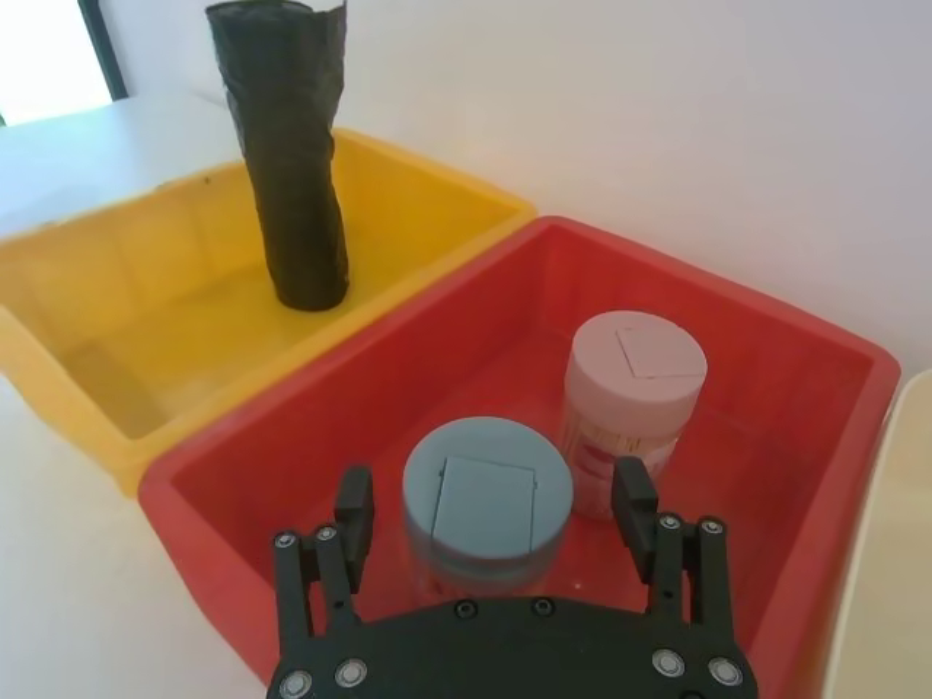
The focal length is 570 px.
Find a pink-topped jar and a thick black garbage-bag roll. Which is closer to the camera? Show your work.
Pink-topped jar: pixel (635, 372), depth ≈ 20.2 cm
Thick black garbage-bag roll: pixel (280, 50), depth ≈ 23.6 cm
Comparison: 20.2 < 23.6
Closer to the camera: pink-topped jar
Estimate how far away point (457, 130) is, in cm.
37.4
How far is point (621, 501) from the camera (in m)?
0.160
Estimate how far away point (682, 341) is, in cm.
21.3
